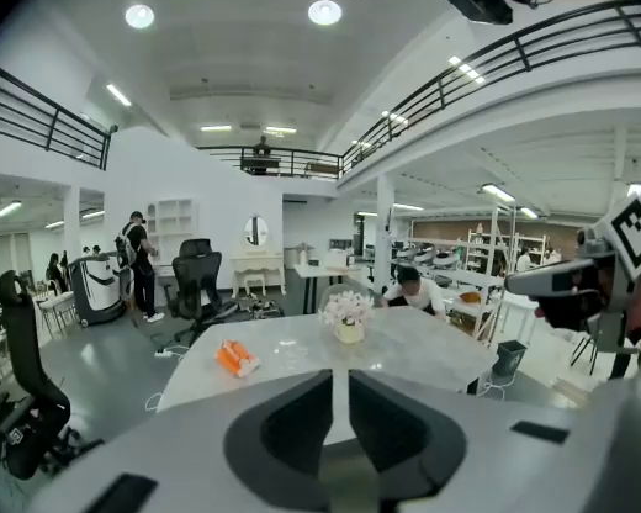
From the lens, the spot at (x=266, y=233) is about 3.8 metres away.
From the lens, the tabletop at (x=428, y=349) is about 0.6 metres away.
From the lens, the spot at (x=269, y=307) is about 2.8 metres away.
From the lens, the spot at (x=178, y=237) is about 3.2 metres away.
From the lens, the spot at (x=205, y=175) is about 3.3 metres away.
